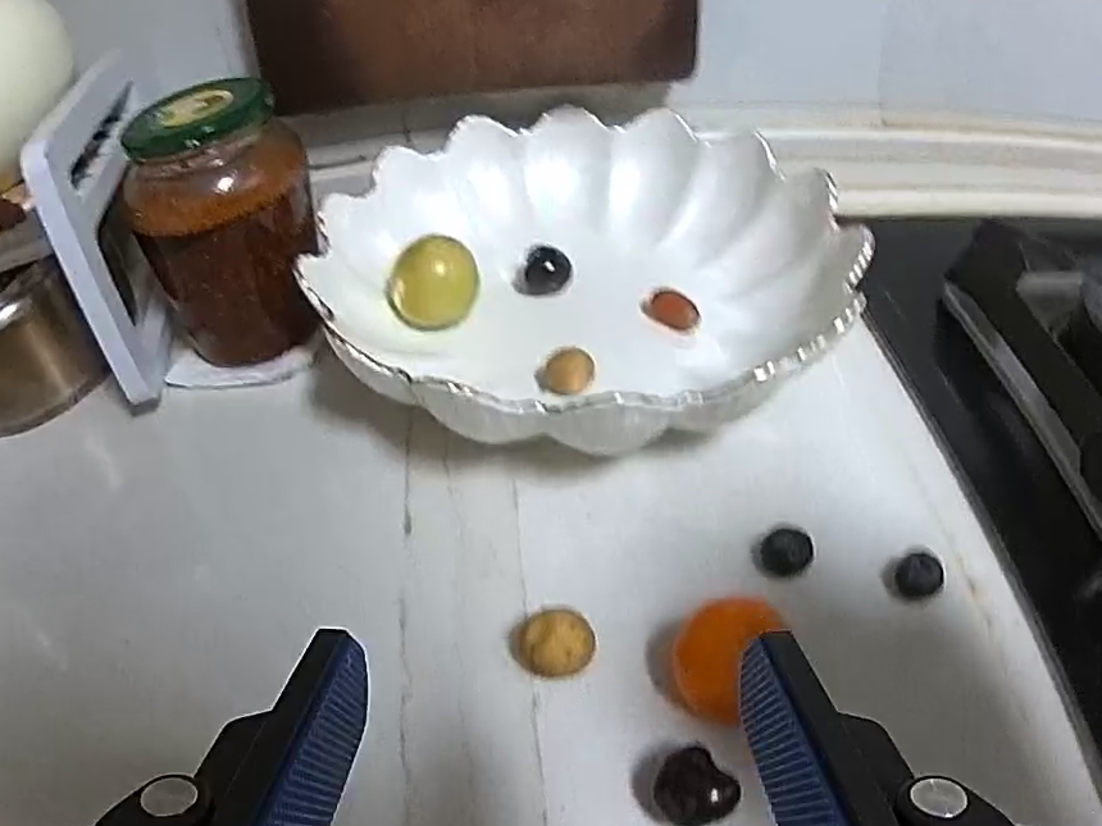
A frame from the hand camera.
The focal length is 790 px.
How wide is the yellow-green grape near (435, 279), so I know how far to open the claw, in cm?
approximately 4.9 centimeters
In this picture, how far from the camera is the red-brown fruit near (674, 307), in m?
approximately 0.408 meters
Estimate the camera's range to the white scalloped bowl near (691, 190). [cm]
approximately 47.4 centimeters
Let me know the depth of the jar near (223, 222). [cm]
approximately 35.1 centimeters
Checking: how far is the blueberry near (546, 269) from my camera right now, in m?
approximately 0.427 meters
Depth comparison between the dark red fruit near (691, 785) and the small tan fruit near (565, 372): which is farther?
the small tan fruit
